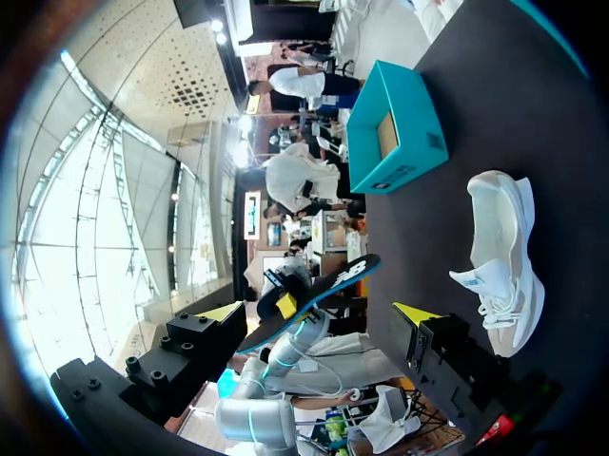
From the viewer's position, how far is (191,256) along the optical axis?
555.0cm

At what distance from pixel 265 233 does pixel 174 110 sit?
19.050 feet

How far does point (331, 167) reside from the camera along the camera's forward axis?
167.6 centimetres

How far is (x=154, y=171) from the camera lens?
13.395 ft

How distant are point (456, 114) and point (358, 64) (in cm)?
376.5

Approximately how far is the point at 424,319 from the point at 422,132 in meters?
0.43

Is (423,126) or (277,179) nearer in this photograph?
(423,126)

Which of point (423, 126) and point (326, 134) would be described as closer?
point (423, 126)

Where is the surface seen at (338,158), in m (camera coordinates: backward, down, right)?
(-2.694, -1.073, 0.280)

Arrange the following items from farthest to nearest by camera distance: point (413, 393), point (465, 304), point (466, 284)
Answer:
point (413, 393) > point (465, 304) > point (466, 284)

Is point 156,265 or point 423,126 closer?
point 423,126

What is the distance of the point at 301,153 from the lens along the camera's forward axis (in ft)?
5.55

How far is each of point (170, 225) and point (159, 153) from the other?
89.00 inches

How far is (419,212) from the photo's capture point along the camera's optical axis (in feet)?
1.70

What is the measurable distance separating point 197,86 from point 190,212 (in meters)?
4.20

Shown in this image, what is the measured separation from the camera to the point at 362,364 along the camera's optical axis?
852 mm

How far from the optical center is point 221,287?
22.077 feet

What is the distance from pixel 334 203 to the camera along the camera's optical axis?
3460mm

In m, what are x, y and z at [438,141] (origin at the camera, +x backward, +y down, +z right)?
(-0.362, -0.211, 0.272)

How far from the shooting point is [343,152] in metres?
2.63

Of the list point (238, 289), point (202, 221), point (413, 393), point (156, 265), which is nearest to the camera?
point (413, 393)

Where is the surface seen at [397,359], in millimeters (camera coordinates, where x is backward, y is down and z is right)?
(-586, 461, 288)

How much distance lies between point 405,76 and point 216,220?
23.482ft
